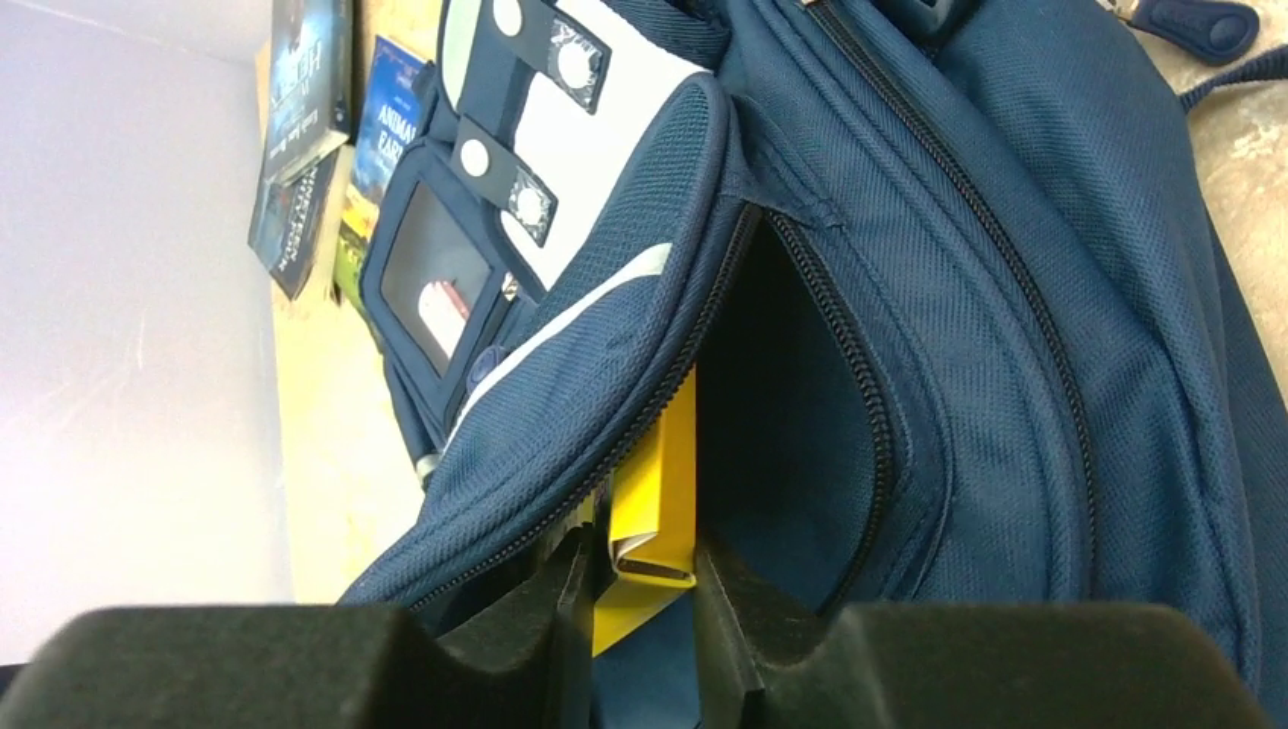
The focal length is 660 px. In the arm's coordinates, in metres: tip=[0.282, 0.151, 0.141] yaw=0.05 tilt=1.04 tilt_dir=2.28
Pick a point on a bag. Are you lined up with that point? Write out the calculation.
Bag: pixel (811, 198)
Spot straight below the gripper: (645, 535)
Gap right in the picture ~ 0.026 m
Gap up in the picture ~ 0.075 m
Picture right, in the arm's axes = (cos(yaw), sin(yaw)) = (cos(0.05), sin(0.05)) = (0.999, 0.050)
Picture up, in the arm's axes = (-sin(yaw), cos(yaw)) = (-0.050, 0.999)
Move = gap right * picture right + gap up * picture up = 0.026 * (0.999, 0.050) + 0.075 * (-0.050, 0.999) = (0.022, 0.076) m
New position = tip + move = (0.282, 0.151) + (0.022, 0.076) = (0.304, 0.227) m
Distance to move = sqrt(0.022**2 + 0.076**2) = 0.079 m
Lined up (within 0.02 m)? 0.079 >= 0.02, so no
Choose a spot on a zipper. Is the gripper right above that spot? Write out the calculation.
Zipper: pixel (749, 216)
Spot straight below the gripper: (645, 535)
Gap right in the picture ~ 0.029 m
Gap up in the picture ~ 0.066 m
Picture right, in the arm's axes = (cos(yaw), sin(yaw)) = (cos(0.05), sin(0.05)) = (0.999, 0.050)
Picture up, in the arm's axes = (-sin(yaw), cos(yaw)) = (-0.050, 0.999)
Move = gap right * picture right + gap up * picture up = 0.029 * (0.999, 0.050) + 0.066 * (-0.050, 0.999) = (0.026, 0.067) m
New position = tip + move = (0.282, 0.151) + (0.026, 0.067) = (0.308, 0.218) m
Distance to move = sqrt(0.026**2 + 0.067**2) = 0.072 m
Lined up (within 0.02 m)? 0.072 >= 0.02, so no
